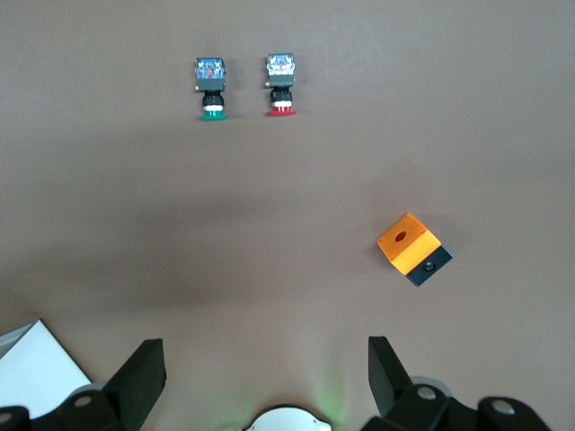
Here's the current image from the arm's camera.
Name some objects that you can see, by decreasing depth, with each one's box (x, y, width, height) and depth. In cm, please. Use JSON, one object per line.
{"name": "white box", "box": [0, 320, 91, 98], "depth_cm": 54.1}
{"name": "orange and black block", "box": [377, 213, 75, 73], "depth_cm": 50.3}

